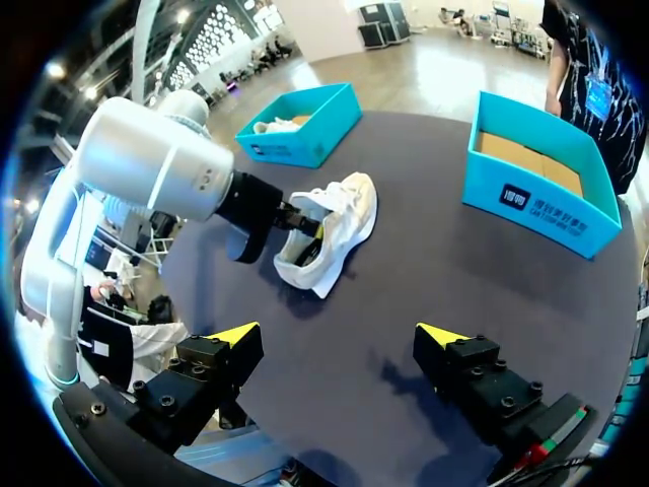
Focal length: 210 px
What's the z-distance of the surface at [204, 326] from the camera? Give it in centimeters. About 49.9 centimeters.
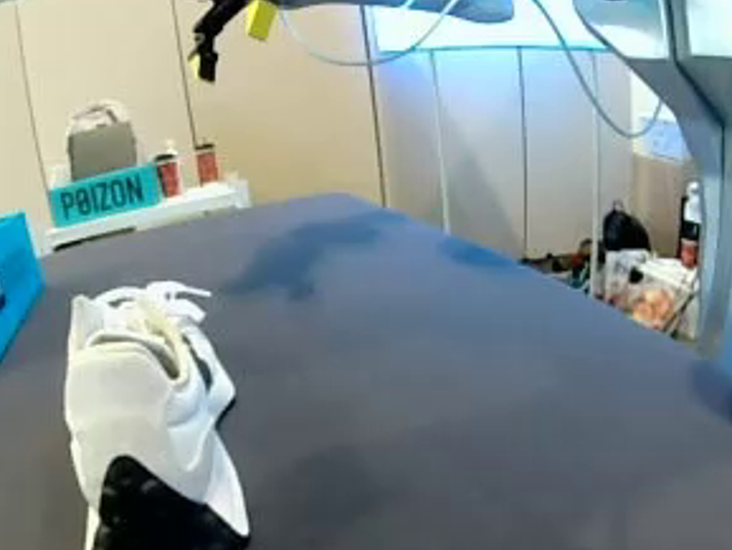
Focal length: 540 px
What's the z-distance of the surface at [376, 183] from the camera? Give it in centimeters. About 248.3 centimeters.
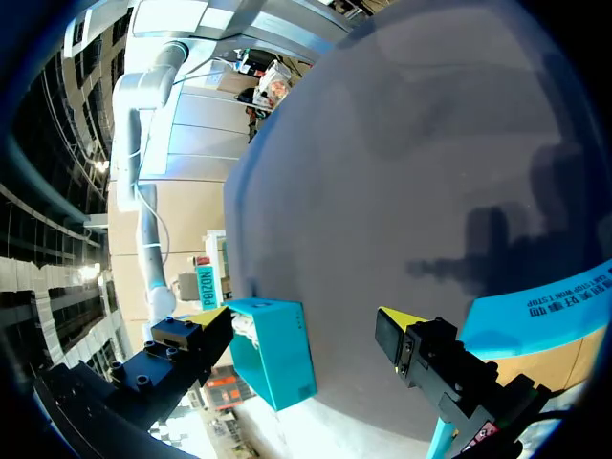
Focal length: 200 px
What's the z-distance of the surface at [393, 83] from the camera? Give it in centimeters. About 26.8 centimeters.
